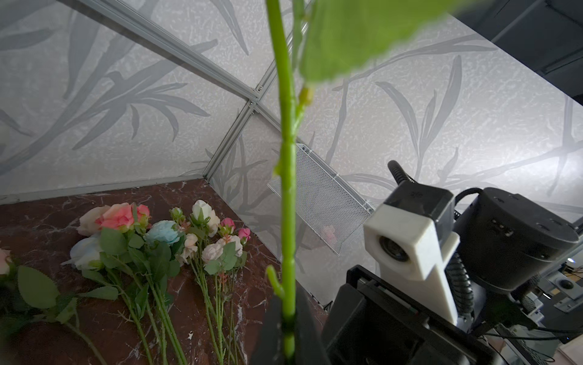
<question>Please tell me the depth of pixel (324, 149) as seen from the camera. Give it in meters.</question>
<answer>0.781 meters.</answer>
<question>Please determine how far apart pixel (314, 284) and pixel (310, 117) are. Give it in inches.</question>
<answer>24.6 inches.</answer>
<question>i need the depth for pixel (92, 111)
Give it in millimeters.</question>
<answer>429 millimeters.</answer>
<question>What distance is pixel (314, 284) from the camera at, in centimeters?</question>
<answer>83.9 centimeters.</answer>
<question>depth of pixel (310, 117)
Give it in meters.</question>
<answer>0.784 meters.</answer>
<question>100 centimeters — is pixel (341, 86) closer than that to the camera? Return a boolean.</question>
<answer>True</answer>
